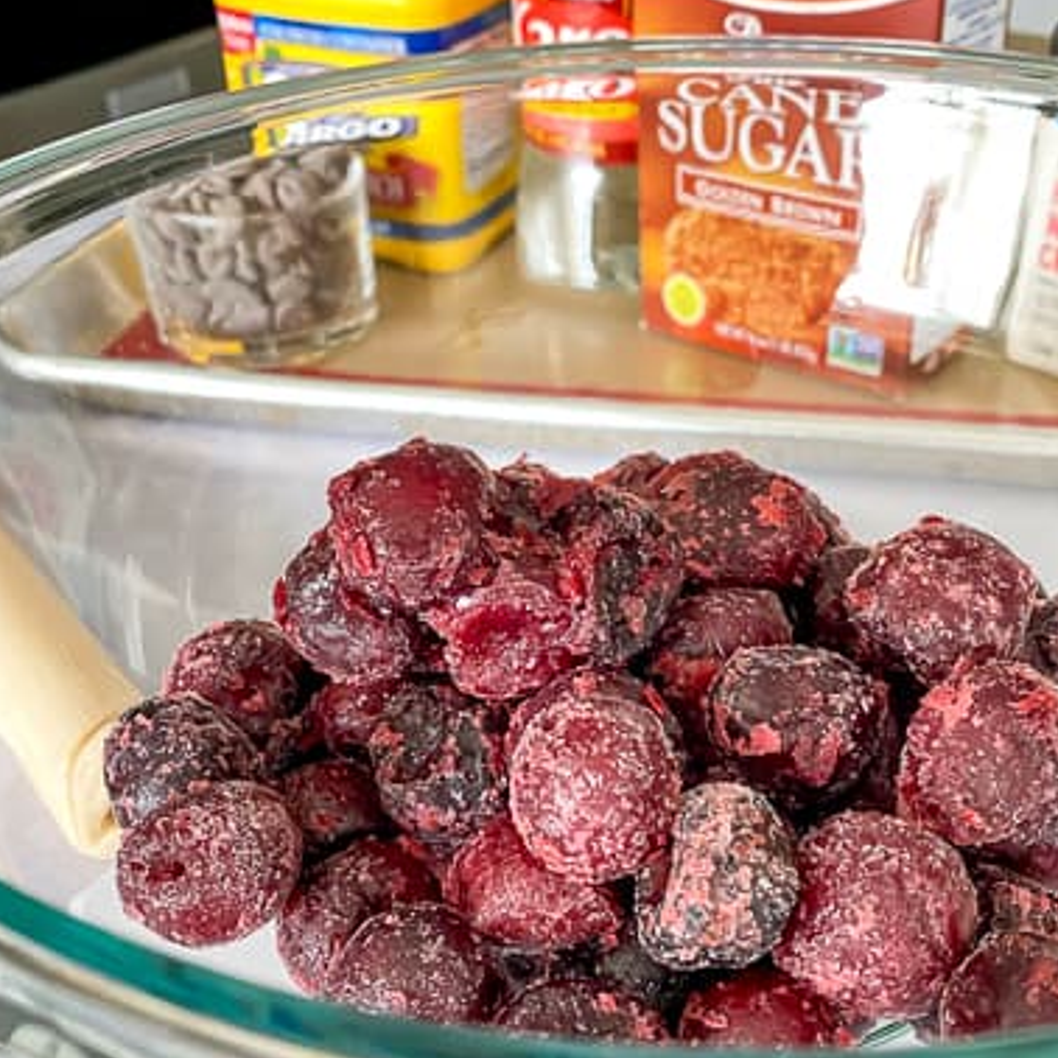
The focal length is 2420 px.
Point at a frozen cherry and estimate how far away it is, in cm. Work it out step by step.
Location: (877, 916)
Edge pixels: (866, 1023), (888, 815)
Apparent size = √((888 - 866)² + (1023 - 815)²) = 209 px
Actual size ≈ 2.3 cm
Depth = focal length · actual size / apparent size = 2420 · 2.3 / 209 = 26.6 cm
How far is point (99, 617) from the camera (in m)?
0.34
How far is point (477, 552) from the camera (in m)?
0.29
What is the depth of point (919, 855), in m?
0.27
